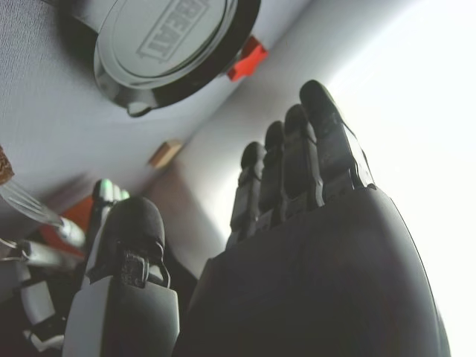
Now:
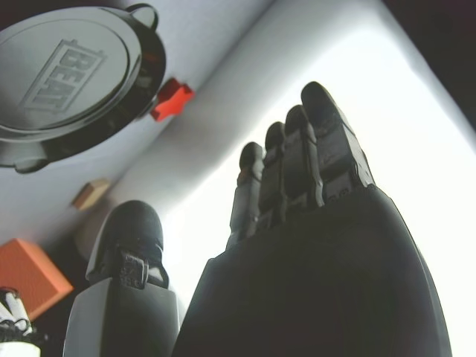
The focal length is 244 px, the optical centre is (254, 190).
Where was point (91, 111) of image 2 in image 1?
[185, 64]
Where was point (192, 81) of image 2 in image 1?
[267, 40]
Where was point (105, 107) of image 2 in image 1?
[196, 61]
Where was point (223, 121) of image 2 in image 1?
[291, 83]
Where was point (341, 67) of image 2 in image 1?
[423, 21]
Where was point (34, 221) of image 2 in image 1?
[120, 173]
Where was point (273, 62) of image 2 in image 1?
[349, 18]
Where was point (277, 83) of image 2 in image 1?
[352, 41]
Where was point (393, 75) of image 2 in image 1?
out of view
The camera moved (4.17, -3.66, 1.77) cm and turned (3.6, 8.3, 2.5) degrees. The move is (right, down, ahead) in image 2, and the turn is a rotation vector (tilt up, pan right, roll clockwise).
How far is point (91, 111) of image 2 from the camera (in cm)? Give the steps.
In image 1: (185, 64)
Lens distortion: small
Corrected for the turn = (185, 64) rotated by (-3.6, -8.3, -2.5) degrees = (142, 81)
Parallax in x = 142 - 91 = 51 px
Pixels from centre = 142 - 254 = -112 px
Depth = (focal length × move right - pixels from centre × move ahead) / parallax = (244 × 4.17 - (-112) × 1.77) / 51 = (1017.48 - (-198.24)) / 51 = 1215.72 / 51 = 23.8 cm
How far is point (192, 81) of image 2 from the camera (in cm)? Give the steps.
In image 1: (267, 40)
Lens distortion: small
Corrected for the turn = (267, 40) rotated by (-3.6, -8.3, -2.5) degrees = (226, 60)
Parallax in x = 226 - 192 = 34 px
Pixels from centre = 226 - 254 = -28 px
Depth = (focal length × move right - pixels from centre × move ahead) / parallax = (244 × 4.17 - (-28) × 1.77) / 34 = (1017.48 - (-49.56)) / 34 = 1067.04 / 34 = 31.4 cm
